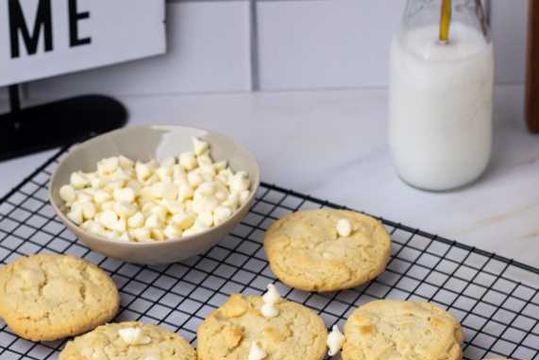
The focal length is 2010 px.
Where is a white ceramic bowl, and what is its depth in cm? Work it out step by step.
Location: (147, 151)
Opposite edges: (49, 191), (259, 180)
Apparent span = sqrt((259 - 49)^2 + (191 - 180)^2) = 210 px
True span: about 13.5 cm
Distance = focal length * true span / apparent span = 2010 * 13.5 / 210 = 129.2 cm
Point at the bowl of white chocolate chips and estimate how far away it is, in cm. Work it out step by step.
Location: (155, 191)
Opposite edges: (51, 200), (257, 183)
Apparent span = sqrt((257 - 51)^2 + (200 - 183)^2) = 207 px
True span: about 13.0 cm
Distance = focal length * true span / apparent span = 2010 * 13.0 / 207 = 126.2 cm
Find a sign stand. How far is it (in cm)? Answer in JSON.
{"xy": [18, 132], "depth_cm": 136.5}
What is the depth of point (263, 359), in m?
1.169
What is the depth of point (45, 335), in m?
1.194
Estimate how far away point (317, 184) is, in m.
1.342
